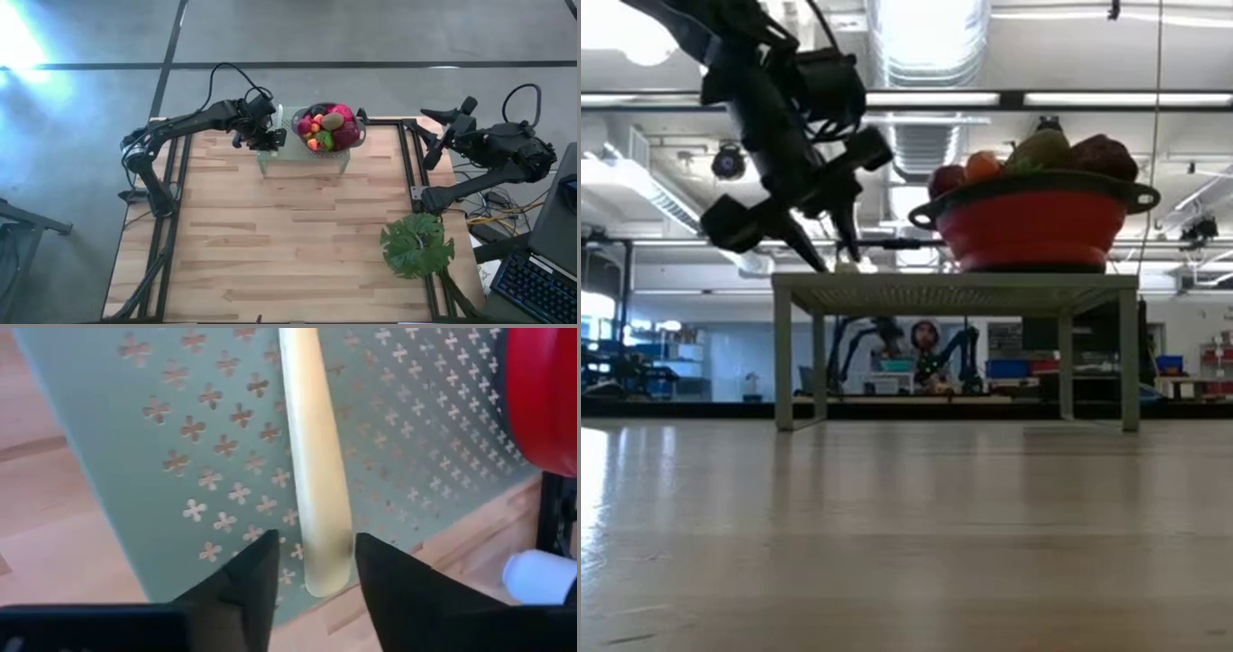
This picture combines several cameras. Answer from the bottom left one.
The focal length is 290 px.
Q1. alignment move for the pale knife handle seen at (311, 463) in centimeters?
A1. 0.3 to the left and 3.2 up

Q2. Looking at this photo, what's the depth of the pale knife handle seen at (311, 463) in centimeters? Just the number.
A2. 9.5

